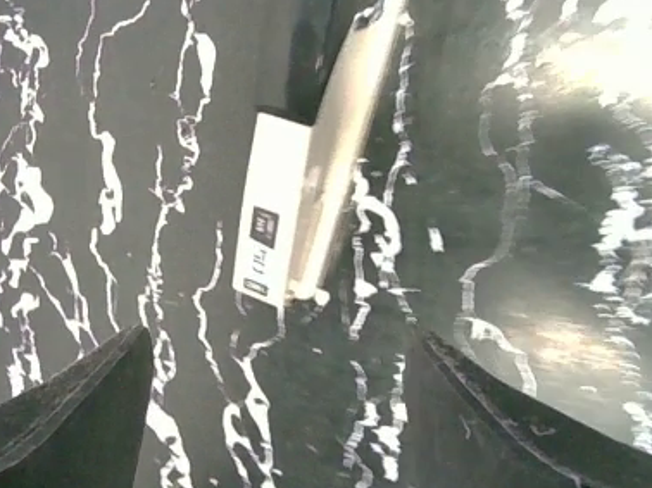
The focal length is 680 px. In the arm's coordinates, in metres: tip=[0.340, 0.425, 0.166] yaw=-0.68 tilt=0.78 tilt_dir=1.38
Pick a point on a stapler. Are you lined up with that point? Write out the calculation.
Stapler: at (316, 128)
Spot straight below the gripper: (433, 236)
Gap right in the image ≈ -0.036 m
Gap up in the image ≈ 0.045 m
Image right, in the arm's axes = (cos(yaw), sin(yaw)) = (cos(-0.68), sin(-0.68)) = (0.778, -0.629)
Image up, in the arm's axes = (-sin(yaw), cos(yaw)) = (0.629, 0.778)
Move = gap right × image right + gap up × image up = -0.036 × (0.778, -0.629) + 0.045 × (0.629, 0.778) = (0.000, 0.058) m
New position = tip + move = (0.340, 0.425) + (0.000, 0.058) = (0.340, 0.483) m
Distance to move = √(0.000² + 0.058²) = 0.058 m
Lined up (within 0.02 m)? 0.058 ≥ 0.02, so no
